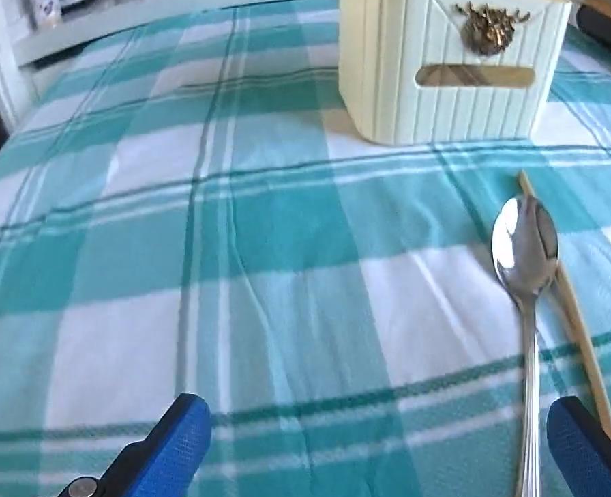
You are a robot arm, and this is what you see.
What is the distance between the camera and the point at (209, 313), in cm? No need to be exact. Approximately 21 centimetres
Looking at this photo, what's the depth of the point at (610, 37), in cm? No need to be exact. Approximately 48 centimetres
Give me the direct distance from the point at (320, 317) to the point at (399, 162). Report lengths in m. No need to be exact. Approximately 0.14 metres
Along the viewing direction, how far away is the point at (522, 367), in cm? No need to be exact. Approximately 17 centimetres
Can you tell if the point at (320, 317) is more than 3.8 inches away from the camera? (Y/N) Y
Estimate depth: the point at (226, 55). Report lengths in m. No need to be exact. Approximately 0.46 metres
